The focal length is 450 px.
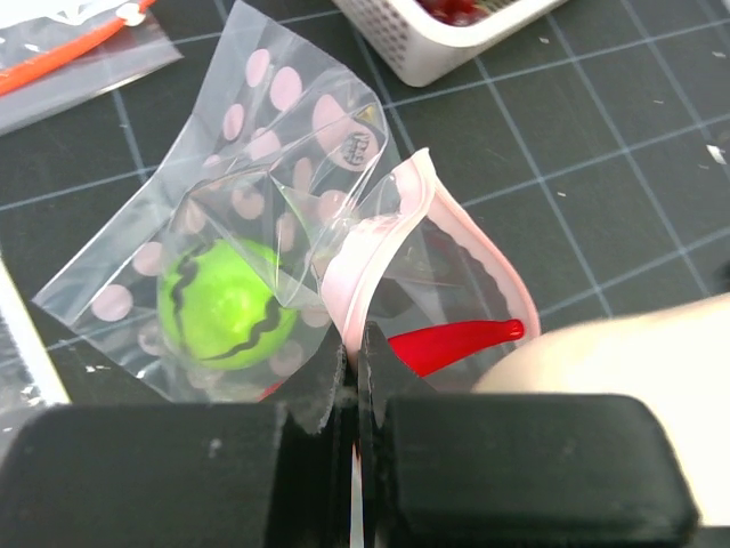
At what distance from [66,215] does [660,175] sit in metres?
0.513

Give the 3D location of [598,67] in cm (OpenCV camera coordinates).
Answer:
(23.6, -21.2, 45.0)

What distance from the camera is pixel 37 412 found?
0.280 m

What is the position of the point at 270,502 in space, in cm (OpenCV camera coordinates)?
(-0.7, 1.6, 3.2)

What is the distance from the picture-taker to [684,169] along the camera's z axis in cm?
43.5

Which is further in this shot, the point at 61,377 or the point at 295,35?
the point at 295,35

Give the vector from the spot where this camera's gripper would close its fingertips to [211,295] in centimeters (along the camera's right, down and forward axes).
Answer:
(-10.6, -0.5, 16.7)

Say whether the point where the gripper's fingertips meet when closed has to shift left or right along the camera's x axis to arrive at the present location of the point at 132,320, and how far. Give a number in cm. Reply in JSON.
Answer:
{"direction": "left", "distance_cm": 15.8}

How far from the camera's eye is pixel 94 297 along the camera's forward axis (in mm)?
306

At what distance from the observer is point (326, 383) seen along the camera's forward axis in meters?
0.092

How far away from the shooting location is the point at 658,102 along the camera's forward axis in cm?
45.3

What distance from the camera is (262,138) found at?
366 millimetres

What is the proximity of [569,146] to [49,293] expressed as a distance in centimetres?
44.2

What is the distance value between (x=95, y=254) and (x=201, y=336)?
96 mm

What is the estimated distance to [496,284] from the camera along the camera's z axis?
200mm

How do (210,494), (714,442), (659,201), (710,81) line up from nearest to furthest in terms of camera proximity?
1. (210,494)
2. (714,442)
3. (659,201)
4. (710,81)

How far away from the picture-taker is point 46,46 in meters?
0.342

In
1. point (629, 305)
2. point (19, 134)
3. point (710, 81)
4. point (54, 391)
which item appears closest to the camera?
point (54, 391)

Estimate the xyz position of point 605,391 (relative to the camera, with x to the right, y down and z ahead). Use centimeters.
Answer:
(6.2, 2.9, 11.4)

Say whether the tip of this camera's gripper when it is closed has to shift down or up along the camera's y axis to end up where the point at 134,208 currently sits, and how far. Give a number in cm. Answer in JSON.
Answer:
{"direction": "up", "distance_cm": 6.8}

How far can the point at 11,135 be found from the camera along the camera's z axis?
325 millimetres

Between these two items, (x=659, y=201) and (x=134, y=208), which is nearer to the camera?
(x=134, y=208)

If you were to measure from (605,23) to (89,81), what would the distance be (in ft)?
1.637

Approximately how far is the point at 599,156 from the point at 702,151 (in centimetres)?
12.2

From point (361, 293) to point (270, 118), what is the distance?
0.293 m

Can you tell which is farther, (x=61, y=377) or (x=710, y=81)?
(x=710, y=81)

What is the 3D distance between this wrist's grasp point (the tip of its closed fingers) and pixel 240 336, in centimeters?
18.1
